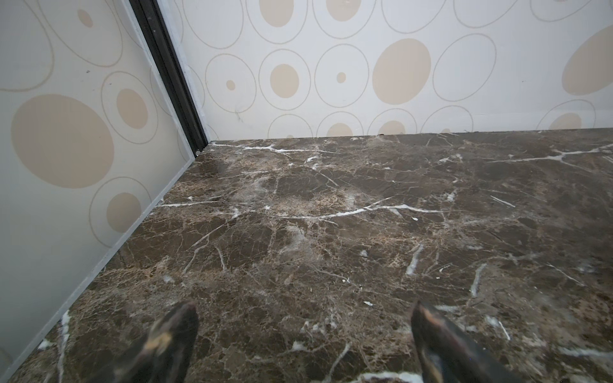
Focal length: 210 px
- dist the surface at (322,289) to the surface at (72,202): 32.2 cm
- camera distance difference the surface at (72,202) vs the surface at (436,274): 6.1 cm
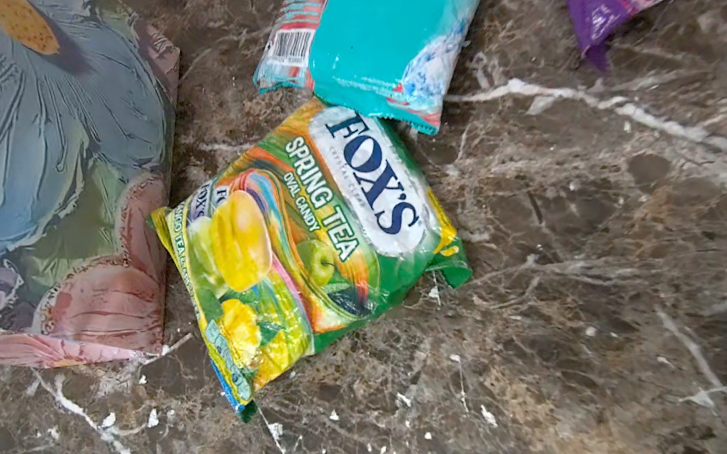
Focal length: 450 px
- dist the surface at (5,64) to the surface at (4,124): 2.4 cm
